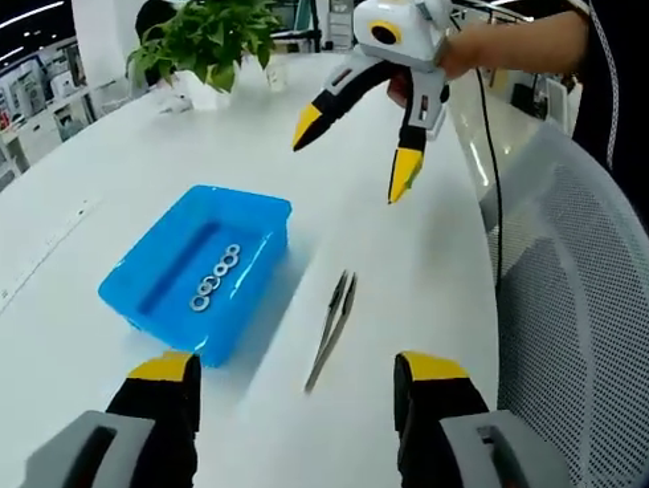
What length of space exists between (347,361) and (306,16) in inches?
74.65

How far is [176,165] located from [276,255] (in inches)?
11.92

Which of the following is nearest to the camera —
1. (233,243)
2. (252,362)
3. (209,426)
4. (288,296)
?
(209,426)

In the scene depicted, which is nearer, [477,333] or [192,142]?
[477,333]

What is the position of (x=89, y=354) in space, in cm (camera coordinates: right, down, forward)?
(-22.0, 11.2, 18.2)

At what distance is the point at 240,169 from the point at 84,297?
11.62 inches

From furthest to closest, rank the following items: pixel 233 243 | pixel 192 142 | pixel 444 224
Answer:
1. pixel 192 142
2. pixel 444 224
3. pixel 233 243

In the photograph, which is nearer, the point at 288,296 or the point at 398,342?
the point at 398,342

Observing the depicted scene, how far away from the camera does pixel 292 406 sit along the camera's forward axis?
18.2 centimetres

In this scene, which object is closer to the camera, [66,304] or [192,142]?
[66,304]

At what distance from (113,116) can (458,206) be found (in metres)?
1.10

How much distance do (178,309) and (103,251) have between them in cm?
16.1

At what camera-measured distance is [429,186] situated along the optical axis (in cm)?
38.8

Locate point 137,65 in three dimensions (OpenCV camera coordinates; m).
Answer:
(-0.426, -0.414, 0.442)

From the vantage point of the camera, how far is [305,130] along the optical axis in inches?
10.24

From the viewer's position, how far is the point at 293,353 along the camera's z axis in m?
0.21

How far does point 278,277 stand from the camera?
0.878 ft

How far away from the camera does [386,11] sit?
0.513 ft

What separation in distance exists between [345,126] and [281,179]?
0.766 ft

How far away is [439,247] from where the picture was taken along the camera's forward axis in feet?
0.99

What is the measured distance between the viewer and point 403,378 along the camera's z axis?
0.10 meters

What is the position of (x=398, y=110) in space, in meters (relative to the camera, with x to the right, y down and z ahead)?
(0.195, -0.335, 0.641)

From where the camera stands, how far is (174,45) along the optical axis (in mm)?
446
